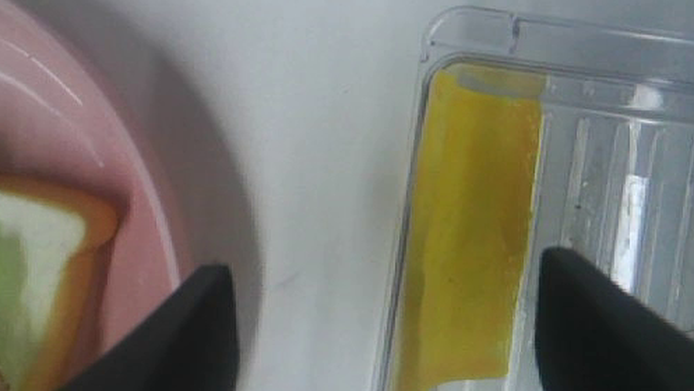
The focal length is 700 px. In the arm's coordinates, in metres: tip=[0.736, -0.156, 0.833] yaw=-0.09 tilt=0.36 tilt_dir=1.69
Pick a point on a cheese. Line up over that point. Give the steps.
Cheese: pixel (464, 221)
Going straight down, the gripper lands at: (389, 228)
Offset right in the image ≈ 0.021 m
Offset up in the image ≈ 0.005 m
Image right, in the arm's axes = (cos(yaw), sin(yaw)) = (cos(-0.09), sin(-0.09)) = (0.996, -0.090)
Image up, in the arm's axes = (-sin(yaw), cos(yaw)) = (0.090, 0.996)
Move = offset right * image right + offset up * image up = 0.021 * (0.996, -0.090) + 0.005 * (0.090, 0.996) = (0.021, 0.003) m
New position = tip + move = (0.736, -0.156) + (0.021, 0.003) = (0.757, -0.153) m
Distance to move = sqrt(0.021^2 + 0.003^2) = 0.021 m
Lined up before the move (within 0.02 m)? 0.021 >= 0.02, so no
